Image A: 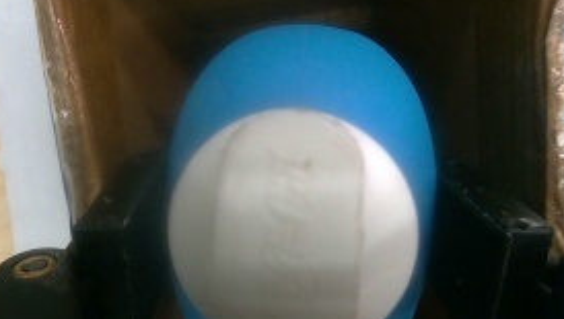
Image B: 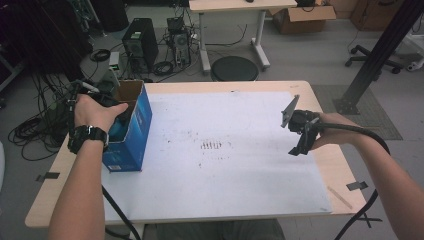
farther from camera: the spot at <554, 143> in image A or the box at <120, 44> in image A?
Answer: box at <120, 44> in image A
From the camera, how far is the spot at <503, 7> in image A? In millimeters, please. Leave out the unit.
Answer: 108
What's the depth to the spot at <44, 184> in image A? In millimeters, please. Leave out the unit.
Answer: 261
